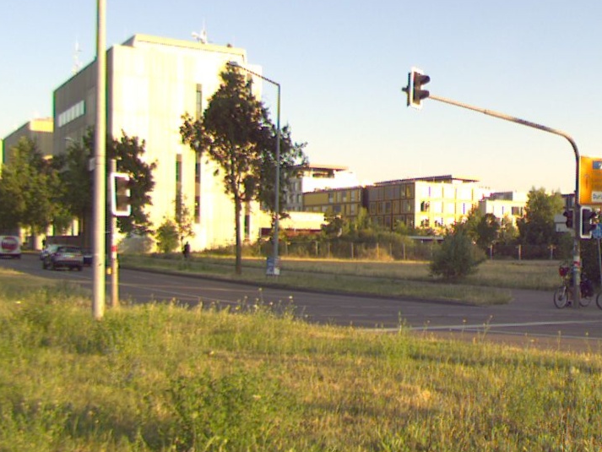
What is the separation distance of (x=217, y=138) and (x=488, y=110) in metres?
24.1

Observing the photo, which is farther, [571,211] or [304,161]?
[304,161]

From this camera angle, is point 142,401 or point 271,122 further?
point 271,122

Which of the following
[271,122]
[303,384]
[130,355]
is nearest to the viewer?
[303,384]

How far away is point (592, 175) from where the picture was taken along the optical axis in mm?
25010

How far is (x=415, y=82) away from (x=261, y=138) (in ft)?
83.5

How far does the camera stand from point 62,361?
32.6ft

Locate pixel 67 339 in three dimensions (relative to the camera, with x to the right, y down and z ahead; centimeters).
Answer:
(-303, 147, 1208)

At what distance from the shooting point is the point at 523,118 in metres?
23.9

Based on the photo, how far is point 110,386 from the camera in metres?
7.93

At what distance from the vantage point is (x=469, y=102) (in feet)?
75.3

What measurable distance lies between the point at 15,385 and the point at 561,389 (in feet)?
16.0

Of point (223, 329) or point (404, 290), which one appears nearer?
point (223, 329)

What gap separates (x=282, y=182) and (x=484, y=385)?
1565 inches

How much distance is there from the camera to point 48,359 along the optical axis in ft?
33.2

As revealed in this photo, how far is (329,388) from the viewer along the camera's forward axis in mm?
7909

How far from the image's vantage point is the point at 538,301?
2736cm

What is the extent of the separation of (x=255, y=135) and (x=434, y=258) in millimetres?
11971

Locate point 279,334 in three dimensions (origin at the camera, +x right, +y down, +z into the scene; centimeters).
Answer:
(-26, 154, 1271)

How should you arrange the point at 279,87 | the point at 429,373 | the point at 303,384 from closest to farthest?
the point at 303,384 → the point at 429,373 → the point at 279,87

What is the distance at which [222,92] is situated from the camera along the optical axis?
47409 mm

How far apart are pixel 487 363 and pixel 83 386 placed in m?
4.12

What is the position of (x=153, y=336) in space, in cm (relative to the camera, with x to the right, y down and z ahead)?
(-181, 136, 1121)
